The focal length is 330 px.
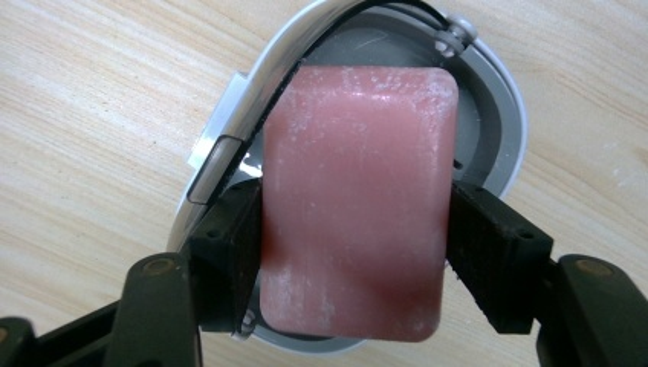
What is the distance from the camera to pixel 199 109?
0.154 metres

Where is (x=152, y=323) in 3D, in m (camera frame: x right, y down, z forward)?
(-0.027, 0.022, 0.052)

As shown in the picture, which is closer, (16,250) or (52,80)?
(52,80)

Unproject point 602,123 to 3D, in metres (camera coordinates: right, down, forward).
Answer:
(0.122, -0.026, 0.144)

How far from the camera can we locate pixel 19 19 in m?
0.147

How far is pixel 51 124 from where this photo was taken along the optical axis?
0.160 m

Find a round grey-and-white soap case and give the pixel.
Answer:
[502,130]

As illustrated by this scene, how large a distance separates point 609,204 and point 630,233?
0.019 metres

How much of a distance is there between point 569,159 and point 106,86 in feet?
0.705

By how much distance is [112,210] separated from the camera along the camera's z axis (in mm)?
171

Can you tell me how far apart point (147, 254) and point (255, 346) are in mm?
80

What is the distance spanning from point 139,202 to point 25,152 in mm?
61

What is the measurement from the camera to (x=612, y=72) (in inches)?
5.43

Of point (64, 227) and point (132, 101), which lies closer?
point (132, 101)

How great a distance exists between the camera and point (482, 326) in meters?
0.177

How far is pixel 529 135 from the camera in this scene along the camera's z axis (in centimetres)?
14.7

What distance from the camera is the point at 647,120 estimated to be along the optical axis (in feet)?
0.467

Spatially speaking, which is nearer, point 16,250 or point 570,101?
point 570,101
